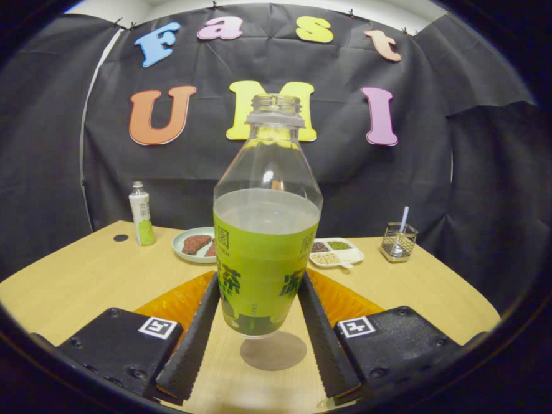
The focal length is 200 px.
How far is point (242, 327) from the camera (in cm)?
11.9
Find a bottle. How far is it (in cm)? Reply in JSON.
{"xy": [268, 195], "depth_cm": 9.3}
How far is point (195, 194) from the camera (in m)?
0.725
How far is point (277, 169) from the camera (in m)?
0.096
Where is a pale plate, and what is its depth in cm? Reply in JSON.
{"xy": [201, 231], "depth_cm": 59.9}
